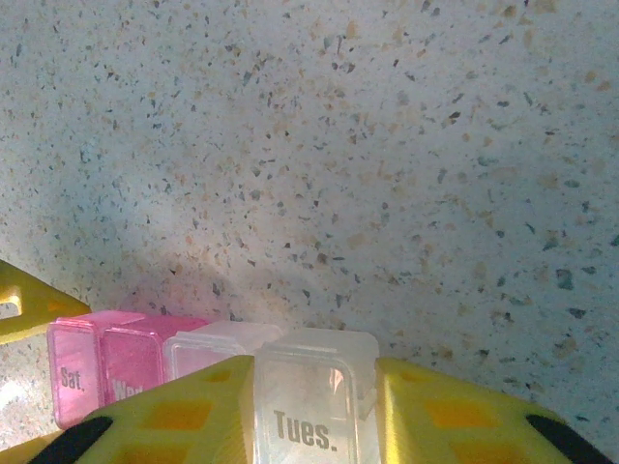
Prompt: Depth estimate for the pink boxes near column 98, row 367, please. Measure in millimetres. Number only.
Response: 118

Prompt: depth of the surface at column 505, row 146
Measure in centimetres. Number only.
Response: 8.7

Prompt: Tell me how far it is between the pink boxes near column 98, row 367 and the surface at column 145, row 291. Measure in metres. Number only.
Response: 0.031

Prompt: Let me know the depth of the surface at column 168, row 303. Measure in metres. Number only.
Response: 0.136

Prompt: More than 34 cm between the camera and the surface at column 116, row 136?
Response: No

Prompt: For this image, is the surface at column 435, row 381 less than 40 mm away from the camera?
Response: No

